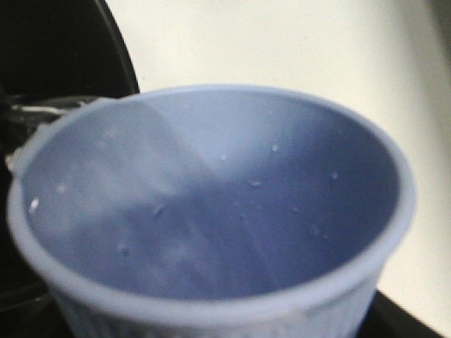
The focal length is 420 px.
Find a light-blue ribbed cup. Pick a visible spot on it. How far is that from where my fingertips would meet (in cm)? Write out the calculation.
Where the fingertips would meet: pixel (220, 310), depth ≈ 11.7 cm
Light-blue ribbed cup: pixel (301, 190), depth ≈ 12.3 cm
Ahead = object depth − fingertip depth = 12.3 − 11.7 = 0.6 cm
Right of the fingertips ≈ 2.4 cm
Down from the fingertips ≈ -3.4 cm
Total distance = √(ahead² + right² + down²) = √(0.6² + 2.4² + (-3.4)²) = 4.2 cm
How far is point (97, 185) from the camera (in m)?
0.11
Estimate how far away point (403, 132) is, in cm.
33.1
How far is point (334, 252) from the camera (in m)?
0.12
